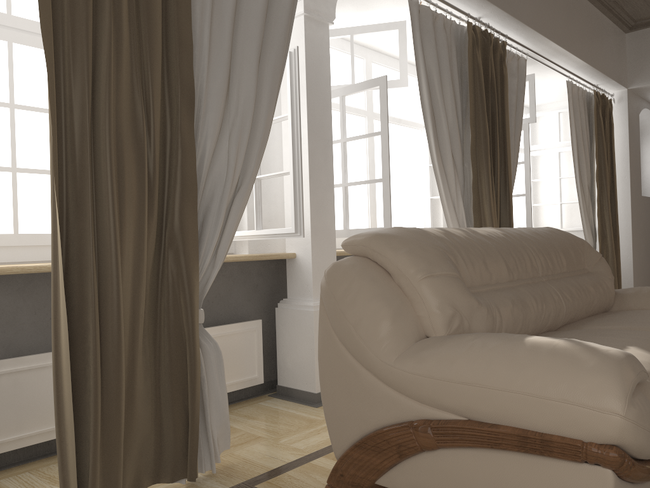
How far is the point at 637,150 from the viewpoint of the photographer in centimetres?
587

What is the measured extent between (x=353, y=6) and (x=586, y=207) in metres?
3.07

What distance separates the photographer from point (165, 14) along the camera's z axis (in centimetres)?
198

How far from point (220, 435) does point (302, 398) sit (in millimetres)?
920

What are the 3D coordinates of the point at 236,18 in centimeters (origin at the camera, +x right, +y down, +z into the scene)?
(-36, -92, 228)

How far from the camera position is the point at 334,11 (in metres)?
3.18

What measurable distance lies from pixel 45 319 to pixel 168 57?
4.00 ft

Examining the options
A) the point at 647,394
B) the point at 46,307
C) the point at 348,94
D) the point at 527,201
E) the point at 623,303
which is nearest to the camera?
the point at 647,394

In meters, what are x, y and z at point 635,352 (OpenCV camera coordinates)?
(0.97, 0.34, 1.76)

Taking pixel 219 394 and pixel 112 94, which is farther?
pixel 219 394

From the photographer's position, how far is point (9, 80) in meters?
2.38

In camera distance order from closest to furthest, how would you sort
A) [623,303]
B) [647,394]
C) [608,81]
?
[647,394] < [623,303] < [608,81]

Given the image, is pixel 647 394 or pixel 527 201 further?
pixel 527 201

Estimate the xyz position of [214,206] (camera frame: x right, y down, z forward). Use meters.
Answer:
(-0.42, -0.14, 2.15)

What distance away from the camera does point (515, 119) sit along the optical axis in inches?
159

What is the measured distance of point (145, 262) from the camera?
73.3 inches

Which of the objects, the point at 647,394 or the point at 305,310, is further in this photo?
the point at 305,310

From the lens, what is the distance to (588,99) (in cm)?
531

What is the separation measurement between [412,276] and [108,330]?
3.17ft

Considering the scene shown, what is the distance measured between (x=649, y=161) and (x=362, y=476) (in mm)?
6302

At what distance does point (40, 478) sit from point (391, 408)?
4.51ft

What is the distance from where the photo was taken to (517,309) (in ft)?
6.73

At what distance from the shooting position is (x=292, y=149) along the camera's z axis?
8.81 feet
